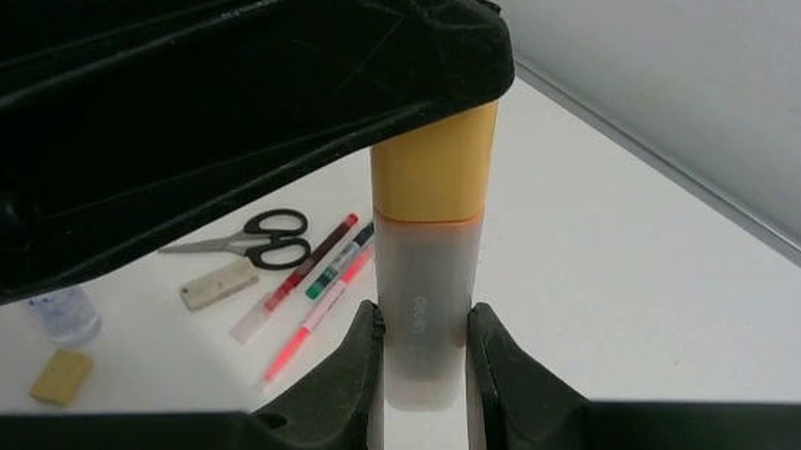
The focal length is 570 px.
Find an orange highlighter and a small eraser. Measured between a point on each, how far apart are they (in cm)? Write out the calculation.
Orange highlighter: pixel (427, 170), depth ≈ 10.9 cm
Small eraser: pixel (202, 292), depth ≈ 41.3 cm
Gap across the image ≈ 18.0 cm
Depth gap = 41.3 − 10.9 = 30.4 cm
Distance = √(gap across the image² + depth gap²) = √(18.0² + 30.4²) = 35.3 cm
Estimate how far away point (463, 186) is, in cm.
11.2
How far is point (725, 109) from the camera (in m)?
0.58
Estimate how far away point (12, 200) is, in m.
0.08
